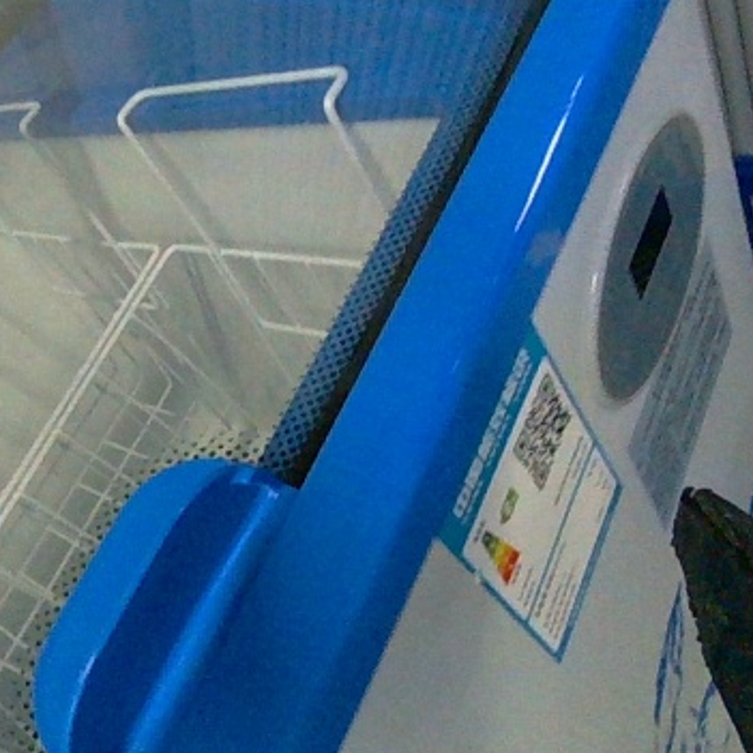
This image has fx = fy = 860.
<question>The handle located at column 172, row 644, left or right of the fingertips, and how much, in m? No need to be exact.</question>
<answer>left 0.03</answer>
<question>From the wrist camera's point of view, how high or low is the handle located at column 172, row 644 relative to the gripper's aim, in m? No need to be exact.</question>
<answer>down 0.08</answer>
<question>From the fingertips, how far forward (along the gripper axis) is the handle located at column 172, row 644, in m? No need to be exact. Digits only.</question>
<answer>0.05</answer>
